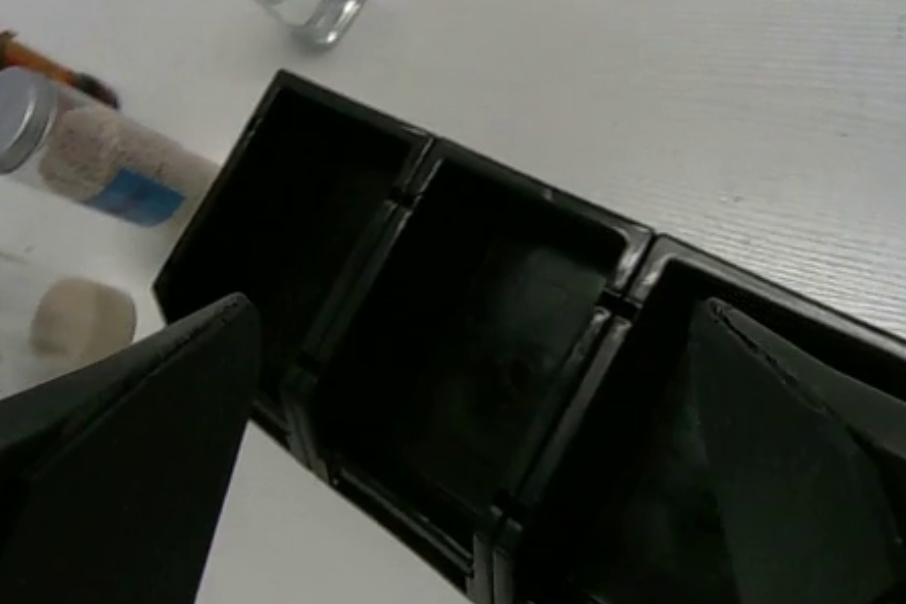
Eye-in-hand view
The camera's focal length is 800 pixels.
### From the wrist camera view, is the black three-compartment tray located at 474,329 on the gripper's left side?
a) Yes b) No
a

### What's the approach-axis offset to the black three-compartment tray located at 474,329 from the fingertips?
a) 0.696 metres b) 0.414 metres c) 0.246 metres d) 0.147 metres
d

